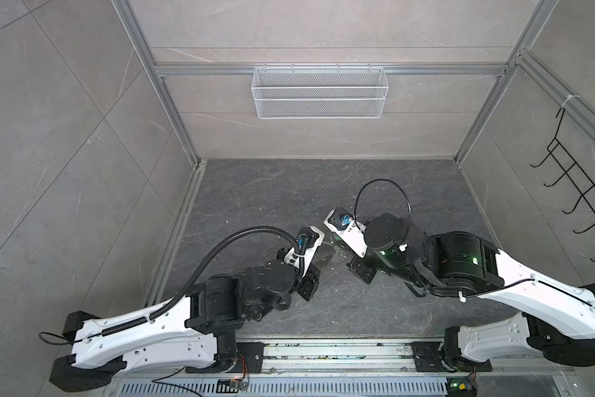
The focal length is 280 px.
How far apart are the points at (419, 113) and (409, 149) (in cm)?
21.6
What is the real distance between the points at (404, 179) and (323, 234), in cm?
73.5
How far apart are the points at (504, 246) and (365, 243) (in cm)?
88.1
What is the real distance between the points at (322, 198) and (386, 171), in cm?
30.8
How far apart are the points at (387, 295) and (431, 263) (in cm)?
52.6
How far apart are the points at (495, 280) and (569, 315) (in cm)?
13.1
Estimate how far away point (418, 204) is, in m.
1.10
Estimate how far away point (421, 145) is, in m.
1.21
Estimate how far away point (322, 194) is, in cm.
111.5
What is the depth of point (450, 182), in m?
1.15
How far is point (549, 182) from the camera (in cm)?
77.9
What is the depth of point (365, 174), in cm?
118.1
